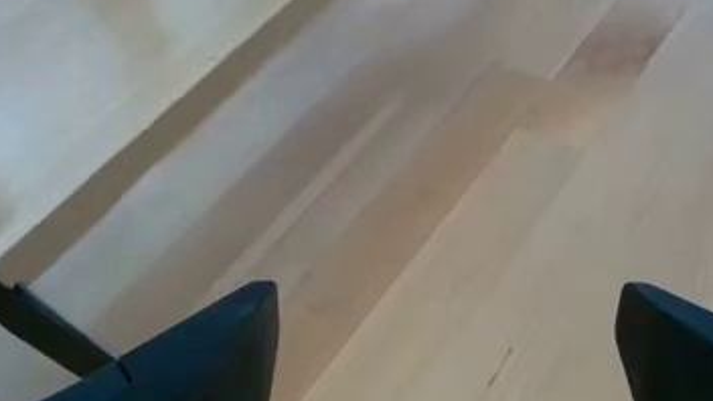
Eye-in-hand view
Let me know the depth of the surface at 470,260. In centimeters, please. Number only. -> 34.9
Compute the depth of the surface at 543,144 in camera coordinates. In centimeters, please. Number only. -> 38.9
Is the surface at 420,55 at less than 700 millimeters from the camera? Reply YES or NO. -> YES
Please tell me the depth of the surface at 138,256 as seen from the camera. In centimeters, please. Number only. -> 41.6
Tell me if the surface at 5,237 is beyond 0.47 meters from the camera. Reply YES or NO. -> NO
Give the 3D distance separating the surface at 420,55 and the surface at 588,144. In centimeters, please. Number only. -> 15.0
